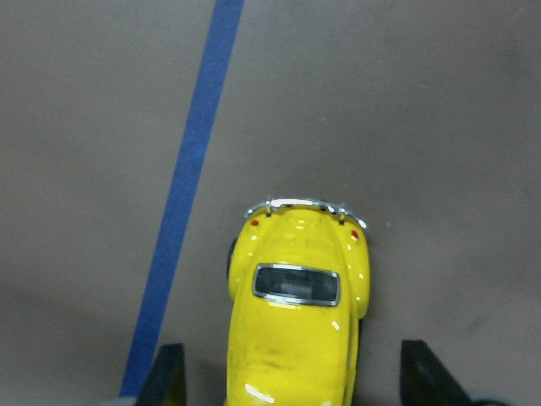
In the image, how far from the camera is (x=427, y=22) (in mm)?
152

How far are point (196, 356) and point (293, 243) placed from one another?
70 mm

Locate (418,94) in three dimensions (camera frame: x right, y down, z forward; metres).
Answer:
(0.051, -0.037, 0.155)

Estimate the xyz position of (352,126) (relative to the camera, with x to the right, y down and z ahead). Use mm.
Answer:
(29, -27, 159)

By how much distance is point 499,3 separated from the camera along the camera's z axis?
0.485ft

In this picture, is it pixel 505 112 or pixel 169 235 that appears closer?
pixel 505 112

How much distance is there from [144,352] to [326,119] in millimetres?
117

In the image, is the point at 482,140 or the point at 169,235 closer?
the point at 482,140

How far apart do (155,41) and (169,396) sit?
0.400 feet

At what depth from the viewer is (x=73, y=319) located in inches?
7.25

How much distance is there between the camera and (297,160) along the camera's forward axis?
16.3cm

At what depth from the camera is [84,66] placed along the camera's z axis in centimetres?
17.0

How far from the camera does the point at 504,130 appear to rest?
0.500 ft

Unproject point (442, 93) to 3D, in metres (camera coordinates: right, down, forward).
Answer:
(0.059, -0.037, 0.154)

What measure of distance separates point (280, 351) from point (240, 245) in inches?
1.42

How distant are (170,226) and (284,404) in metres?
0.077

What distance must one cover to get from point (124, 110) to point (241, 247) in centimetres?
7.2

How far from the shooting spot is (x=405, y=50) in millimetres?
154

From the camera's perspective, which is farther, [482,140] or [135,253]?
[135,253]

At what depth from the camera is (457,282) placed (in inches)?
6.33

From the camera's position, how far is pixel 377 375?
169mm
